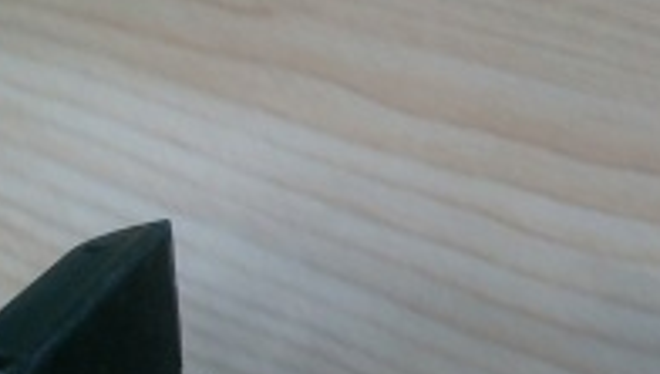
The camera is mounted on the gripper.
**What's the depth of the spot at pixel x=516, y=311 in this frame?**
Estimated at 12.9cm.

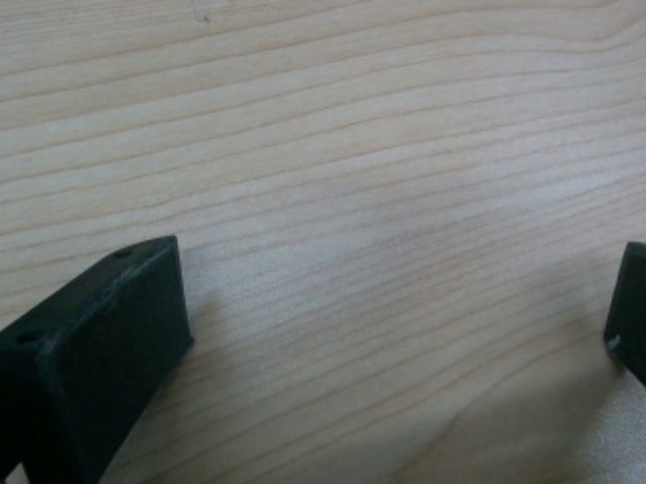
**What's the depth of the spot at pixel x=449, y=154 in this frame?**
Estimated at 13.9cm.

